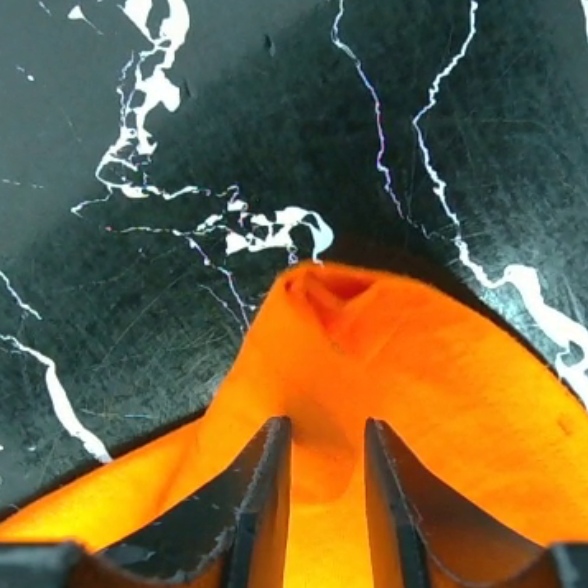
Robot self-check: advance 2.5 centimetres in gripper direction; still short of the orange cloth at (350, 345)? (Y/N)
Y

